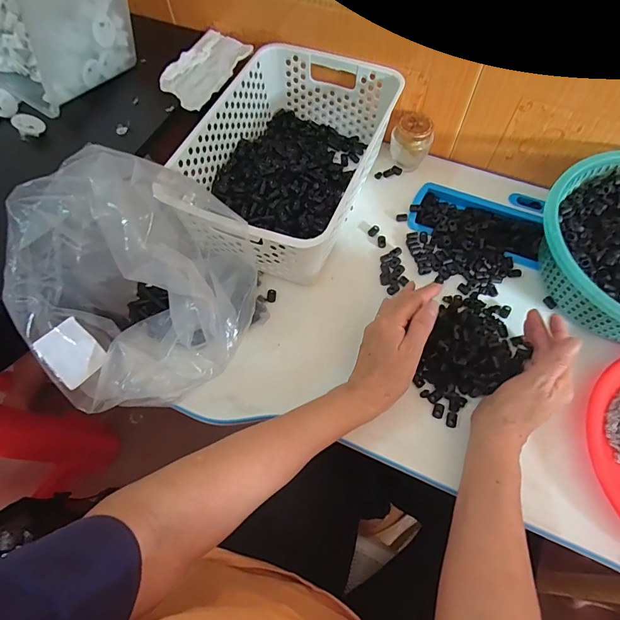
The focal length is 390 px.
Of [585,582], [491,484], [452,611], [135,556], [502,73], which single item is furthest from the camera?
[585,582]

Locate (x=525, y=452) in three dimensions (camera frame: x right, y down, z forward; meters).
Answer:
(0.219, 0.144, 0.400)

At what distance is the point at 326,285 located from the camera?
1.665ft

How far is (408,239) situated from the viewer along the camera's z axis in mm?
533

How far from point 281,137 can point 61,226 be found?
36.3 cm

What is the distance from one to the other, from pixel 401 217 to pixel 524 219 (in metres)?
0.177

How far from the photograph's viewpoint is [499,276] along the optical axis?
50.4cm

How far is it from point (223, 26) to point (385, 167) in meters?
0.336

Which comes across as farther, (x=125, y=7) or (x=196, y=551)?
(x=125, y=7)

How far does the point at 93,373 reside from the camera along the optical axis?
0.408m

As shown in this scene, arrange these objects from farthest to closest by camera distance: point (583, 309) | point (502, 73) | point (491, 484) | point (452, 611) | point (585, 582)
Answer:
point (585, 582), point (502, 73), point (583, 309), point (491, 484), point (452, 611)

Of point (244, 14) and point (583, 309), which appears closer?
point (583, 309)

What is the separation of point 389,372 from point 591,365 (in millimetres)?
241

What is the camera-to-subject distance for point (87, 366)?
40.9 cm

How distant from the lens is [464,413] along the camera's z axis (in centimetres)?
42.2

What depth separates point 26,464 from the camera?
3.727ft

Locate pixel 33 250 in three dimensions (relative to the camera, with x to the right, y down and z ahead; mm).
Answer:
(-261, -56, 371)

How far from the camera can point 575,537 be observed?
377 millimetres

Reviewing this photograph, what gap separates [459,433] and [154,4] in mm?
749

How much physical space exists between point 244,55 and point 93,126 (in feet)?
0.770

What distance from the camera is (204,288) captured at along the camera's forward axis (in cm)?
35.2

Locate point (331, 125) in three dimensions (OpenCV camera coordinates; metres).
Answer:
(0.035, -0.297, 0.633)

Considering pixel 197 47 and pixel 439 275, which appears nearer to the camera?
pixel 439 275
